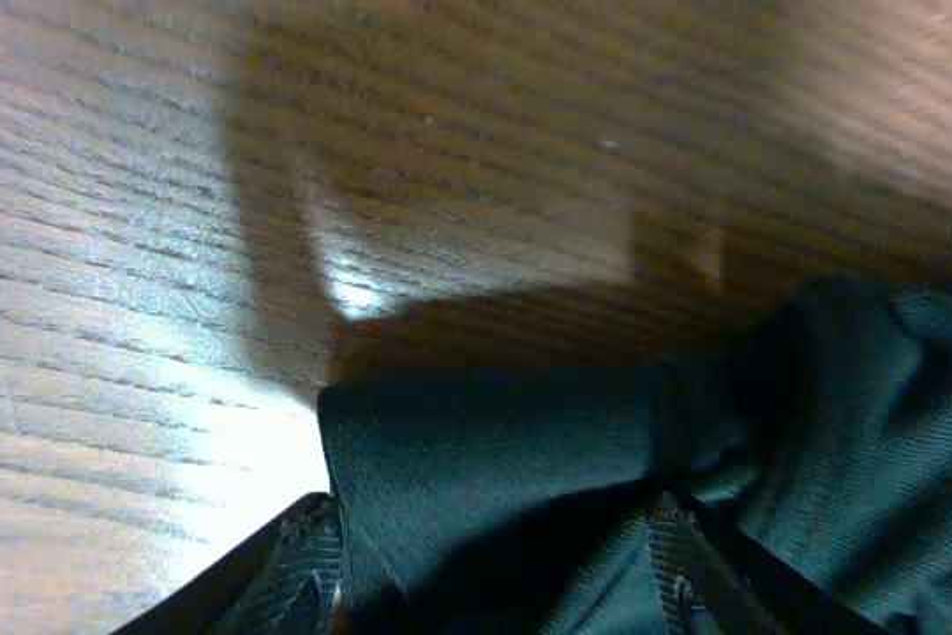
- Which way should you move, and how far in each direction, so you point directly at the dark cloth at (859, 431)? Round it.
- right 0.06 m; up 0.02 m
- Please tell me the depth of the dark cloth at (859, 431) as seen from the camera. Round it.
- about 0.09 m
